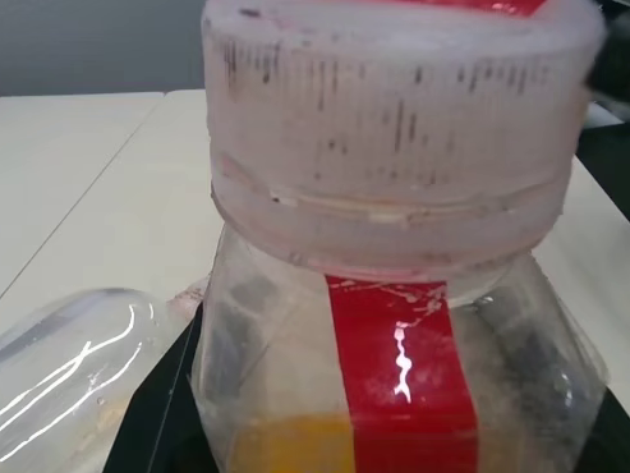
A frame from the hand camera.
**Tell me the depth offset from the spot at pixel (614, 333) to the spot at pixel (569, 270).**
Just about 1.6 in.

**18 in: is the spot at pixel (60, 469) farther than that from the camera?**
no

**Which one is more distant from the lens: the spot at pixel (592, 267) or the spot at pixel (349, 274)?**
That's the spot at pixel (592, 267).

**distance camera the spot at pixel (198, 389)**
The spot at pixel (198, 389) sits about 2.6 in away.

